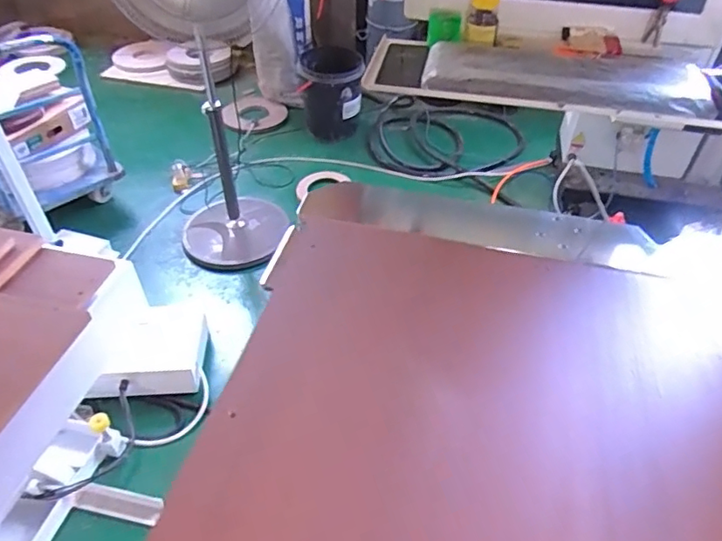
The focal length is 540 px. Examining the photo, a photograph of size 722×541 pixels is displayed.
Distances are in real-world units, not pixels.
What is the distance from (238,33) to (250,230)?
94.9 centimetres

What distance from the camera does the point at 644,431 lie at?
619 mm

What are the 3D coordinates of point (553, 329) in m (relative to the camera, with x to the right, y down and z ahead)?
(0.256, 0.078, 0.703)

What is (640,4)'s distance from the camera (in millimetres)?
965

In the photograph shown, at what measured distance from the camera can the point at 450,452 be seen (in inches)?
23.39

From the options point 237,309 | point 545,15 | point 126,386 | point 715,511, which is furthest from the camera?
point 237,309

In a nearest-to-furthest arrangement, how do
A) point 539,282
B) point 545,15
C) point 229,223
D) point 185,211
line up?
1. point 539,282
2. point 545,15
3. point 229,223
4. point 185,211

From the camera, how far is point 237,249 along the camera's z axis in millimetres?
2501

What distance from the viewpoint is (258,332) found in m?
0.712

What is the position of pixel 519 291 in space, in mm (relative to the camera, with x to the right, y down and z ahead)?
(223, 29, 747)

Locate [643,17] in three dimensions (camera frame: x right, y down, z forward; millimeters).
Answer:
(532, -477, 978)

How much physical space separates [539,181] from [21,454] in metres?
2.507

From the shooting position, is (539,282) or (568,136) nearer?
(539,282)

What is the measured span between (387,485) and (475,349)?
20.7 cm

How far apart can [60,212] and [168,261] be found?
59.7 centimetres

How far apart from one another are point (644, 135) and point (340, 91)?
150.2cm

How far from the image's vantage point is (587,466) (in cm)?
60.0

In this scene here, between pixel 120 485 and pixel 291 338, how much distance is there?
3.989 feet

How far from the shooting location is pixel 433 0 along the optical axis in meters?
1.051

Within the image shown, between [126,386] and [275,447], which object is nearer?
[275,447]

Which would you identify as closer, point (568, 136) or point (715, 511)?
point (715, 511)

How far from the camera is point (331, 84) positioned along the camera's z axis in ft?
9.243

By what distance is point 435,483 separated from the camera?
57.4 cm
